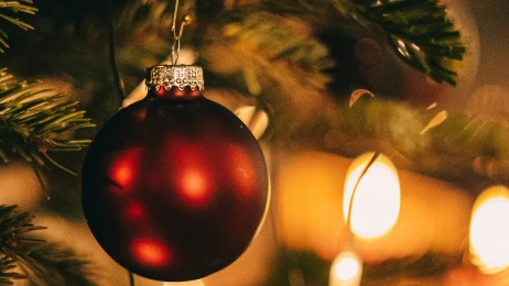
Query: Need depth of the ornament metal cap from the camera. Use a full sentence.
Result: Along the camera's viewing axis, the ornament metal cap is 35.1 cm out.
Query: Need depth of point 142,187 from the camera. Use a full sentence.
Result: Along the camera's viewing axis, point 142,187 is 33.4 cm out.
Query: Need depth of the wire ornament hook near 175,15 from the camera. Use a full sentence.
Result: Along the camera's viewing axis, the wire ornament hook near 175,15 is 37.0 cm out.
Query: Need depth of point 403,134 from the camera. Use a full sentence.
Result: Along the camera's viewing axis, point 403,134 is 51.7 cm out.
Query: Need depth of the red bauble from the camera. Use a full sentence.
Result: Along the camera's viewing axis, the red bauble is 33.3 cm out.
